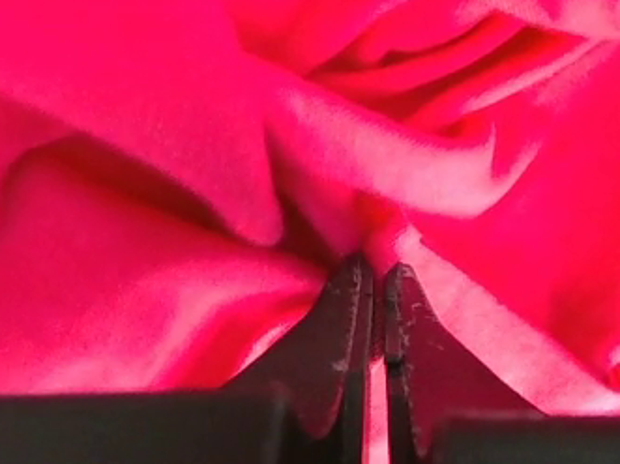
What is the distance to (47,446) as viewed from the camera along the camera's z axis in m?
0.035

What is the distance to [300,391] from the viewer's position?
3.29 inches

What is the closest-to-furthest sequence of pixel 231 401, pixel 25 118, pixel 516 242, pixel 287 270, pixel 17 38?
1. pixel 231 401
2. pixel 17 38
3. pixel 25 118
4. pixel 287 270
5. pixel 516 242

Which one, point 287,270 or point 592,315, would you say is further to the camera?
point 592,315

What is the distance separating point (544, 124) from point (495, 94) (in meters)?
0.027

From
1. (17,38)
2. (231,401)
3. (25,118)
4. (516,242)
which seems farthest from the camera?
(516,242)

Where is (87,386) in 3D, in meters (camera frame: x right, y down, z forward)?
(-0.038, 0.026, 0.132)

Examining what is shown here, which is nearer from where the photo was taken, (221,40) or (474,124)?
(221,40)

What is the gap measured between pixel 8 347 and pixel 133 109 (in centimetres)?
5.1

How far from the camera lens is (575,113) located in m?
0.158

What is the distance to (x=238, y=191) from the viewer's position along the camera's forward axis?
0.398 feet

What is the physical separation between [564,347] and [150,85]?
0.122 metres

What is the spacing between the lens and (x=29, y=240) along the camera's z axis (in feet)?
0.404

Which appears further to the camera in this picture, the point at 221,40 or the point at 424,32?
the point at 424,32

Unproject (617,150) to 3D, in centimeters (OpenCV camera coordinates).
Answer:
(7.1, -1.9, 16.2)

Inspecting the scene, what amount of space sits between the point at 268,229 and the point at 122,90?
4.4cm

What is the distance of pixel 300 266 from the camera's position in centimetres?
14.0

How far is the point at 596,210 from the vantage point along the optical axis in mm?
166

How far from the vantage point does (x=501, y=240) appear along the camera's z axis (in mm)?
167

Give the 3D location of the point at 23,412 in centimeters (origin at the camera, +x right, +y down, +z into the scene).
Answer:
(-1.3, 0.8, 3.6)

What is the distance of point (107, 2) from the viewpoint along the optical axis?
9.0 cm

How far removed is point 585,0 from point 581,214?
7.5cm
